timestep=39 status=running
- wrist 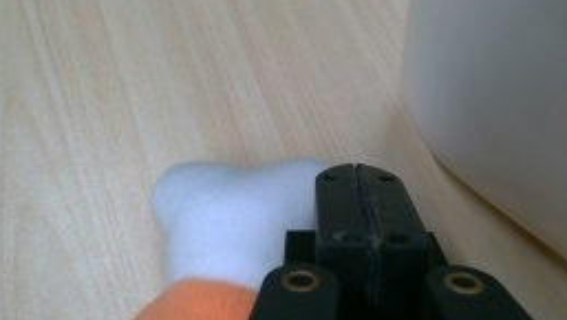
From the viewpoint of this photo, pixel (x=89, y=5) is 0.18 m away.
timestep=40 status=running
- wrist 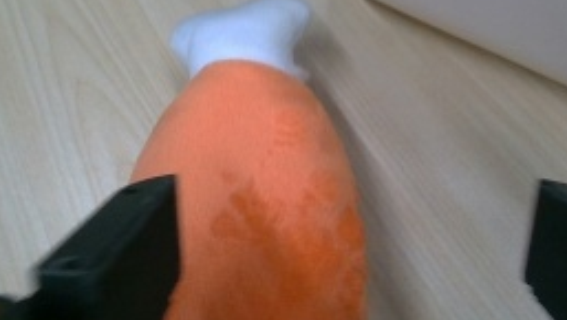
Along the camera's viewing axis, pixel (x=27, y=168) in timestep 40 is 0.19 m out.
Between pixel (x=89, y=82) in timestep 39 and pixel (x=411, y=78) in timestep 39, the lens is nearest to pixel (x=411, y=78) in timestep 39.
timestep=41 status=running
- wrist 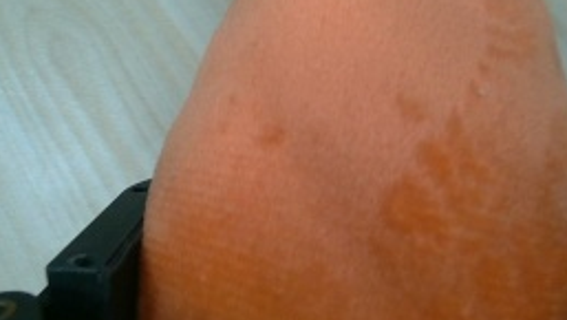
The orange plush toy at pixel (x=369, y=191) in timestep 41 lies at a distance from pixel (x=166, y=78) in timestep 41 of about 0.12 m.
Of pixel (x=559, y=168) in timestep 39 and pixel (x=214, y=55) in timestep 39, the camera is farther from pixel (x=214, y=55) in timestep 39.
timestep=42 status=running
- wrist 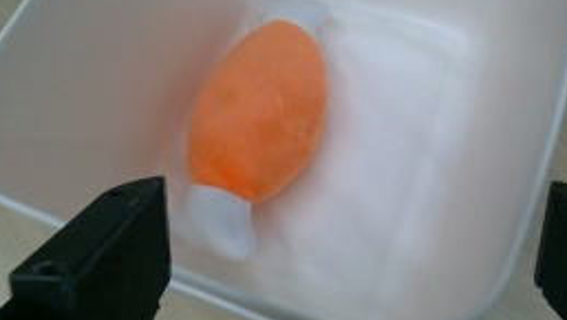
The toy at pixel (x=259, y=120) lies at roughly 0.26 m from the camera.
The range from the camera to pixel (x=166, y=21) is 0.28 m.
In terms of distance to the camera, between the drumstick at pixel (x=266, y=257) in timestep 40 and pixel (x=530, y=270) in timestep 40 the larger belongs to the drumstick at pixel (x=266, y=257) in timestep 40.
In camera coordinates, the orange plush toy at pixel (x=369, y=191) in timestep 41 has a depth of 0.06 m.
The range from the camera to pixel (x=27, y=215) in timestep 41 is 0.15 m.
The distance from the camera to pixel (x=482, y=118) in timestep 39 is 0.10 m.
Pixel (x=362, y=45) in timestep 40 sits 0.19 m from the camera.
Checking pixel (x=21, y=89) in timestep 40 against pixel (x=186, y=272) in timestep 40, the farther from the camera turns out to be pixel (x=21, y=89) in timestep 40.
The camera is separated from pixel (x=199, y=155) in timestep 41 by 0.07 m.
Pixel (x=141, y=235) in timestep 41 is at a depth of 0.07 m.
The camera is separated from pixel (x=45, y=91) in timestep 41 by 0.16 m.
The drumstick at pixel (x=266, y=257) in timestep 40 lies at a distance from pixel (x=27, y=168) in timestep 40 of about 0.12 m.
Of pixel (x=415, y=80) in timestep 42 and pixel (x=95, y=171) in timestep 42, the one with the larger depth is pixel (x=415, y=80) in timestep 42.
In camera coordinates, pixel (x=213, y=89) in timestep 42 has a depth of 0.28 m.
